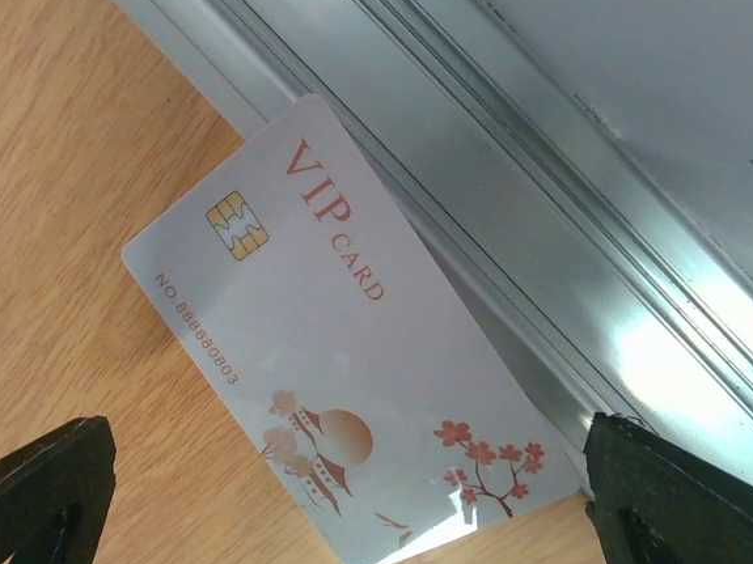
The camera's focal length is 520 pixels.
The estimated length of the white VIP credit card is 0.085 m.
